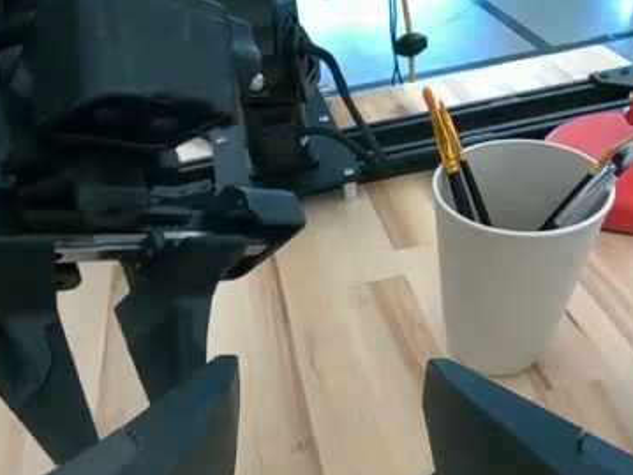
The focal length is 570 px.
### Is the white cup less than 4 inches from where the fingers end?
no

